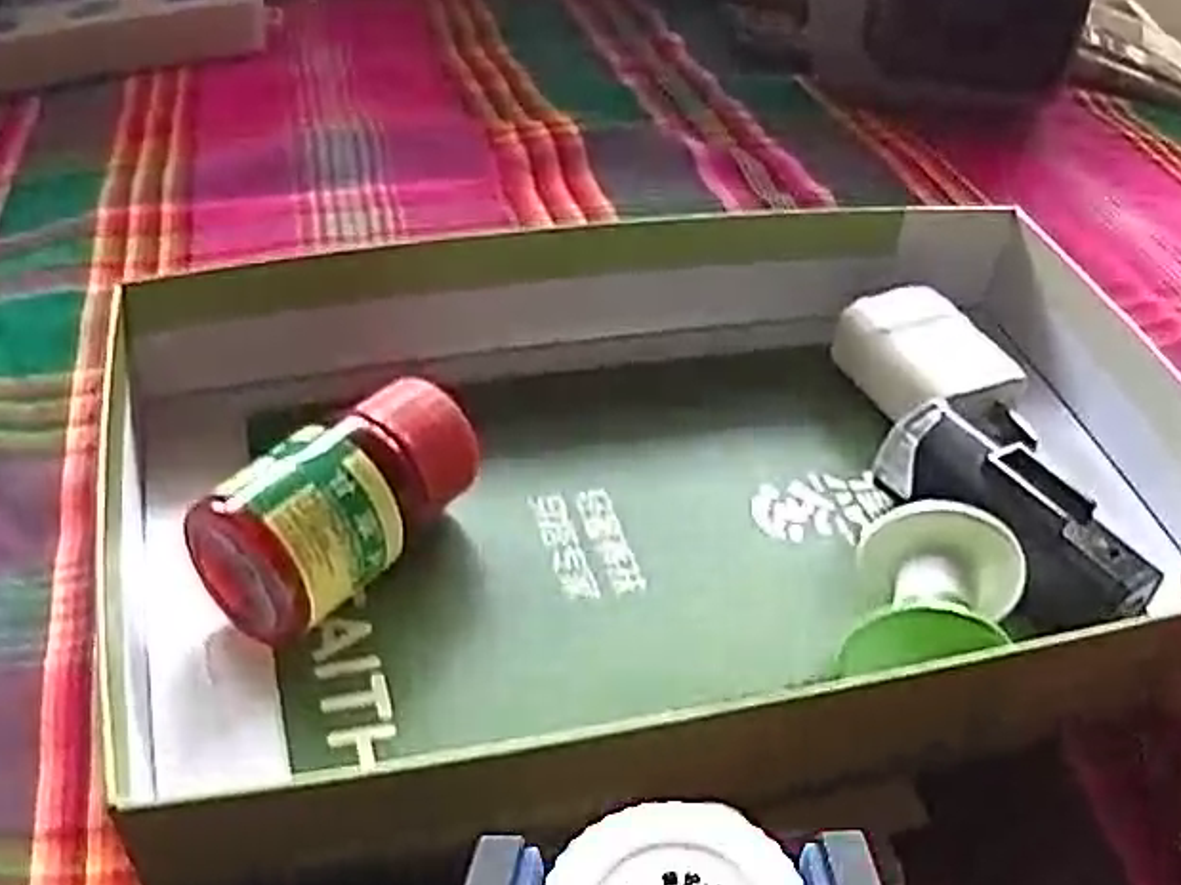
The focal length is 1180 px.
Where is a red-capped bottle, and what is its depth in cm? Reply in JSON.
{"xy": [317, 515], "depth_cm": 20.4}
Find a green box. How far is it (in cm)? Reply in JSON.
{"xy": [678, 378], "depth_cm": 29.3}
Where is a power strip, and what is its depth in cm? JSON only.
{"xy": [189, 6], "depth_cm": 40.2}
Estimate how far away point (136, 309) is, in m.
0.248
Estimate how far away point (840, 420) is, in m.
0.289
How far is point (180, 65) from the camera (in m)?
0.413
